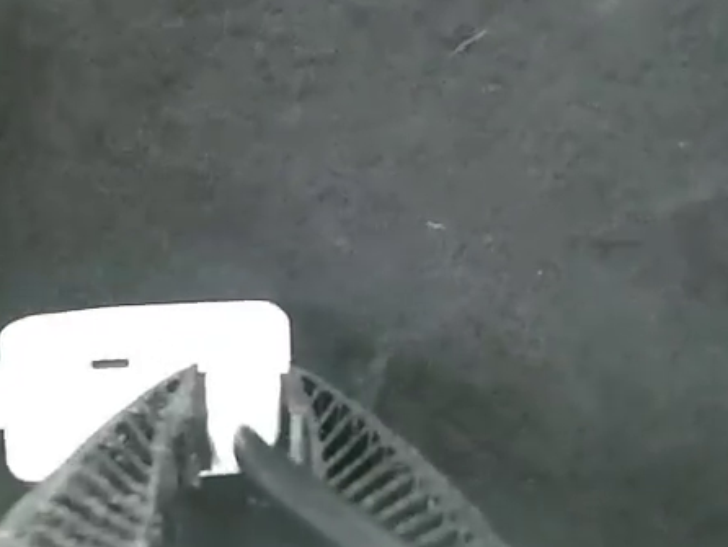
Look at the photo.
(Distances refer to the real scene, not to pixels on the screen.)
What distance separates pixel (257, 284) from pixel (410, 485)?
2.1in
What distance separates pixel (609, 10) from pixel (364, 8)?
1.7in
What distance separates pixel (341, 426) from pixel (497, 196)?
2.0in
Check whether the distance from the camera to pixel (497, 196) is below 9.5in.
Yes
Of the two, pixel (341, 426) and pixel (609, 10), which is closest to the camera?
Pixel (341, 426)
